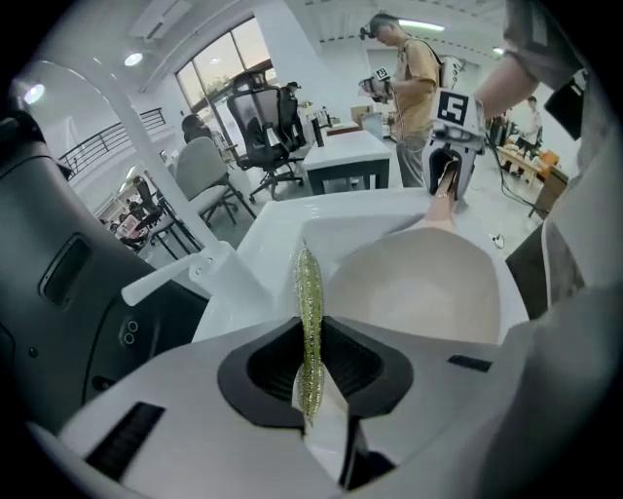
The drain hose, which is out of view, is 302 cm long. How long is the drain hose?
302 cm
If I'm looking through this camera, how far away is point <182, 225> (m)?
0.837 m
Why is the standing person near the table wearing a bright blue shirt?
The shirt isn't bright blue; it's a tan or yellowish colour.
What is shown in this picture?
A gripper holds a narrow, glittery green item over a white sink with a pale bowl in it, while another gripper grasps the bowl and a bright office with people and chairs fills the background.
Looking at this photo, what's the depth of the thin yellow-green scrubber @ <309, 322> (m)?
0.095 m
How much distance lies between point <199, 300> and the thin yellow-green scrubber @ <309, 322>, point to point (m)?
0.420 m
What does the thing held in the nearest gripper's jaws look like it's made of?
It looks like a shiny, glittery mesh or fabric.
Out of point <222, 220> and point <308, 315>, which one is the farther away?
point <222, 220>
